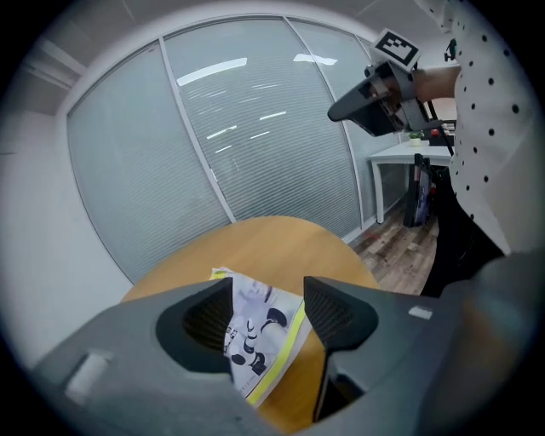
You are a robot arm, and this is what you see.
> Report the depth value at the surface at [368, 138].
About 989 mm.
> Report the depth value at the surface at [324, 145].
About 880 mm.
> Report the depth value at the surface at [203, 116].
About 608 mm.
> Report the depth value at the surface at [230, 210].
About 799 mm.
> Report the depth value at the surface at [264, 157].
About 788 mm.
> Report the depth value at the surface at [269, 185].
About 845 mm.
